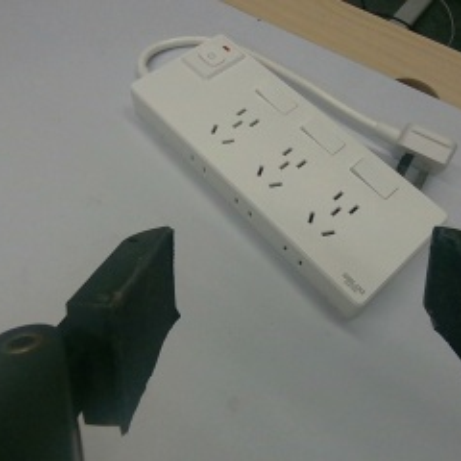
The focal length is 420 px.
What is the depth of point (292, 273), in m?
0.254
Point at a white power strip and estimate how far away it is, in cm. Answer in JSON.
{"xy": [342, 216], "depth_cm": 24.5}
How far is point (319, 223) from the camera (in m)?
0.243
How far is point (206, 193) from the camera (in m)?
0.278
